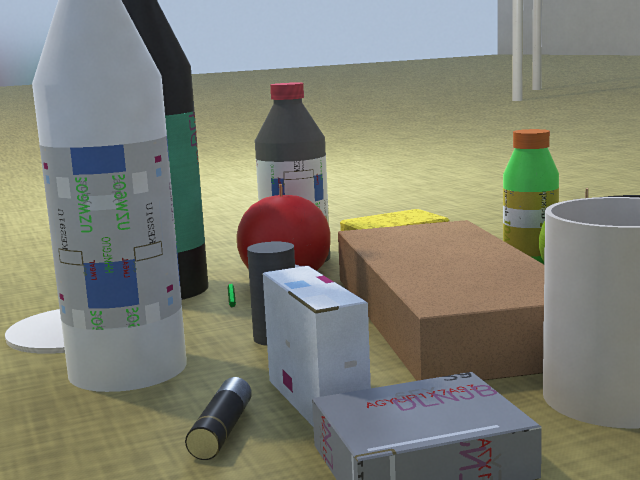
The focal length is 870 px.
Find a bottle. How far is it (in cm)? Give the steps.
Pixel: (528, 190)
Opposite edges: (503, 197), (558, 197)
Size in pixels = 558 - 503 = 55 px
Actual size ~ 4.5 cm
Distance = focal length * actual size / size in pixels = 870 * 4.5 / 55 = 71.2 cm
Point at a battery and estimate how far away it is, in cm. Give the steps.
Pixel: (218, 419)
Opposite edges: (205, 409), (232, 427)
Size in pixels = sqrt((232 - 205)**2 + (427 - 409)**2) = 32 px
Actual size ~ 1.7 cm
Distance = focal length * actual size / size in pixels = 870 * 1.7 / 32 = 46.2 cm
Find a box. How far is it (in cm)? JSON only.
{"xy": [449, 298], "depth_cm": 53.8}
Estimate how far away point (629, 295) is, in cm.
43.6
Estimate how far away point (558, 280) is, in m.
0.460
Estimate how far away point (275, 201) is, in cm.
72.3
